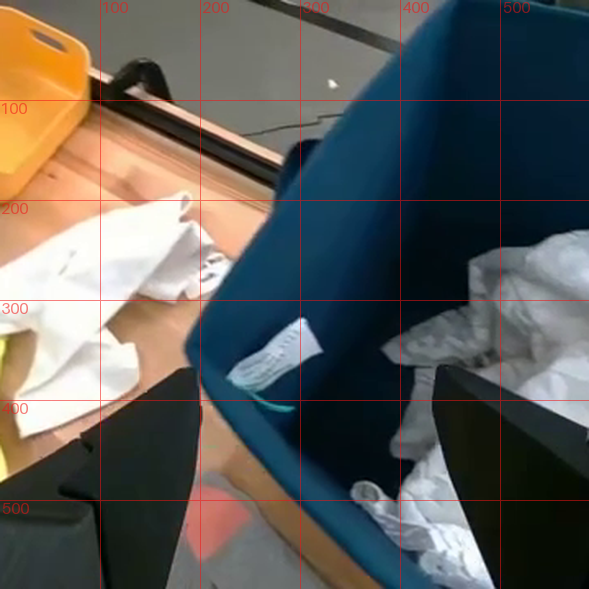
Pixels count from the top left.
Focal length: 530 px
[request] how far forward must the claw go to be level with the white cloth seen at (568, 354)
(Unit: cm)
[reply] 17.3cm
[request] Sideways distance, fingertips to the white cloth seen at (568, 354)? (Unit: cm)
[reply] right: 15.5cm
